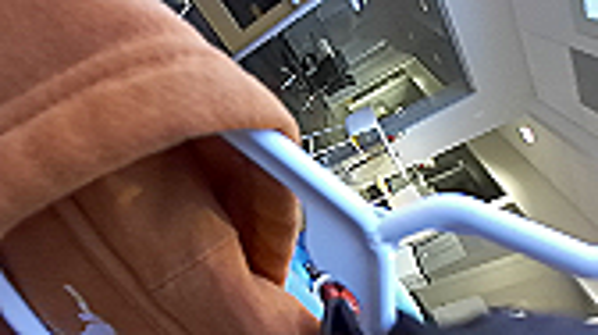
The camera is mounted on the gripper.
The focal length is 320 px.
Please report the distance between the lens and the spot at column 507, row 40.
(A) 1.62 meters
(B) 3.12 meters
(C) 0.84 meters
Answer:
B
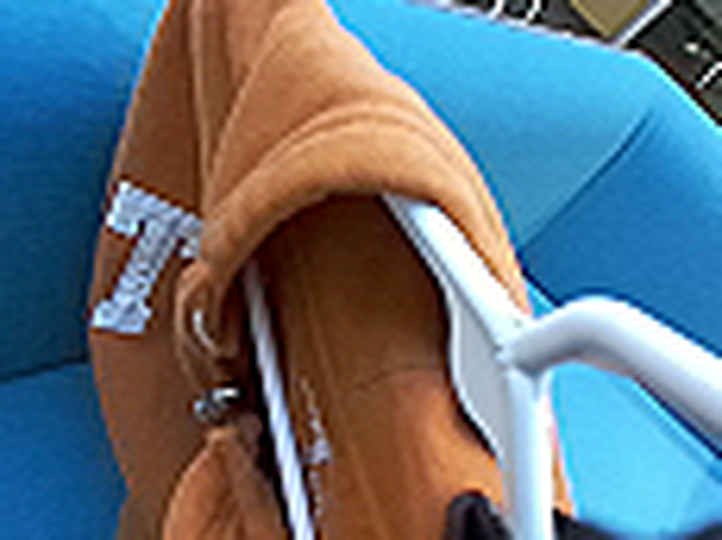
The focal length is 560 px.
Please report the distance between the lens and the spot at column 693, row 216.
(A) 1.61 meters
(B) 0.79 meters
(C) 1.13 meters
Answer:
B
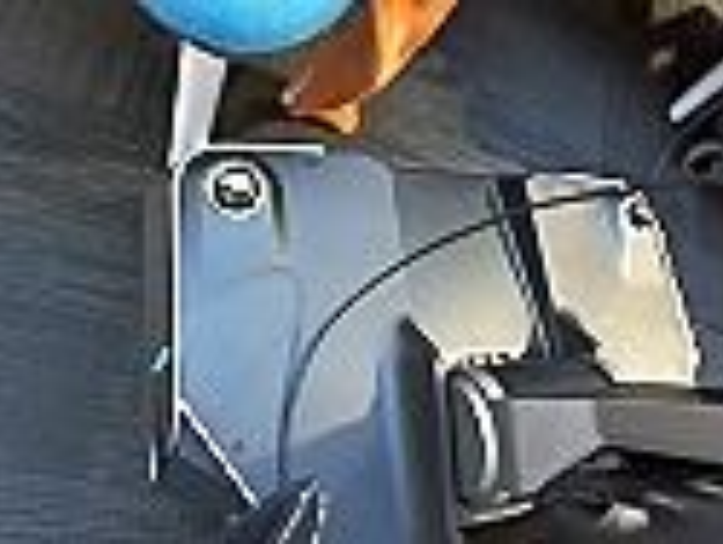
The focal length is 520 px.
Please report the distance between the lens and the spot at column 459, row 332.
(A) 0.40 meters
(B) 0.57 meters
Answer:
B
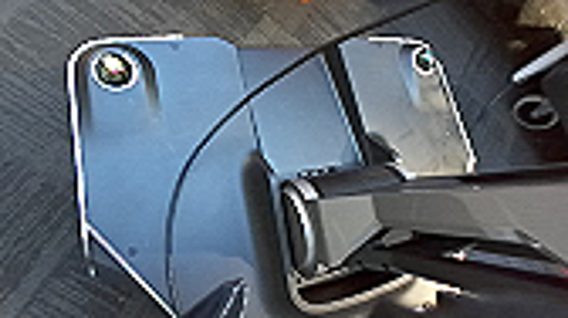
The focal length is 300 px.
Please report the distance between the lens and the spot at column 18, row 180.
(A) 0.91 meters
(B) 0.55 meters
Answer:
B
